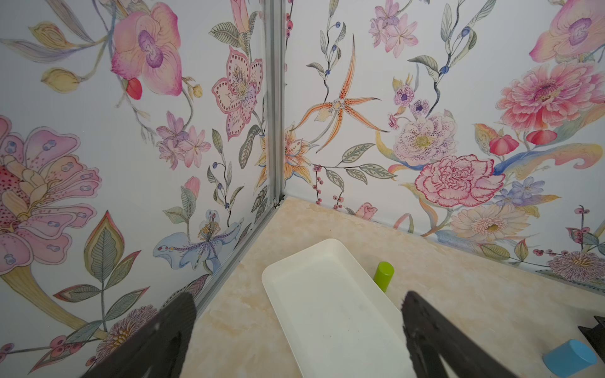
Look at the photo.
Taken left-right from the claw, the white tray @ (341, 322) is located 74 mm to the right.
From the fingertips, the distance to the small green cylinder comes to 362 mm.
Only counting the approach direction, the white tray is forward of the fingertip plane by 171 mm.
